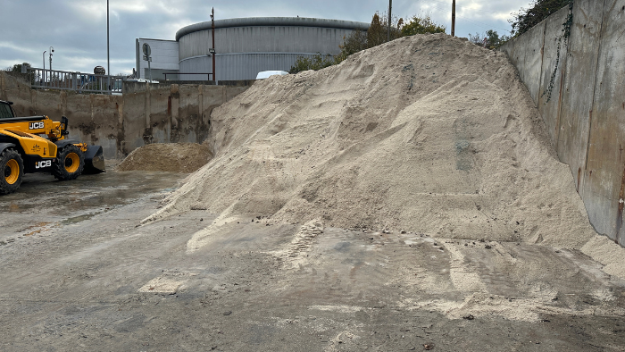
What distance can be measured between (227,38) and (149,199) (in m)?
31.6

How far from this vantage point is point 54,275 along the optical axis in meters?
4.77

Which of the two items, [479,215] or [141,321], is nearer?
[141,321]

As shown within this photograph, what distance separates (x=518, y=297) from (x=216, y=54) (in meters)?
38.3

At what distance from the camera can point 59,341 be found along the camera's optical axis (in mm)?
3293

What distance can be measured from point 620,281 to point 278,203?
4.81 m

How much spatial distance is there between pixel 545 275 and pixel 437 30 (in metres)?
27.2

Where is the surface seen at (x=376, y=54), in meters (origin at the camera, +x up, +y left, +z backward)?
(3.08, -1.63, -11.67)

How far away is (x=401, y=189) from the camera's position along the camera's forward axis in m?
7.02

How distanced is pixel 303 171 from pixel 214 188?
1.76 m

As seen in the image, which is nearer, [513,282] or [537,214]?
[513,282]

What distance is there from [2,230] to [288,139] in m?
5.50

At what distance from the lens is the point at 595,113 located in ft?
19.3

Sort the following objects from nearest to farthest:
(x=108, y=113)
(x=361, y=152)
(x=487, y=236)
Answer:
(x=487, y=236), (x=361, y=152), (x=108, y=113)

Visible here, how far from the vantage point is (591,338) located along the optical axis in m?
3.32

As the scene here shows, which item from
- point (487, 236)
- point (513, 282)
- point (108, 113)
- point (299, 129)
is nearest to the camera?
point (513, 282)

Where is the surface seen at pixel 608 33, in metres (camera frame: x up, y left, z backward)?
(1.79, -3.72, -5.77)

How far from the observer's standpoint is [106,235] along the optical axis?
6.55 meters

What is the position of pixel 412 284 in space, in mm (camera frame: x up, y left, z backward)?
(-1042, -964, -4402)

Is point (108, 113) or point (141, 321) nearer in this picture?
point (141, 321)

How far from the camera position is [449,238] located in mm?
5957

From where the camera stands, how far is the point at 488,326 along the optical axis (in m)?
3.51

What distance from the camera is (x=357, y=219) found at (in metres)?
6.72
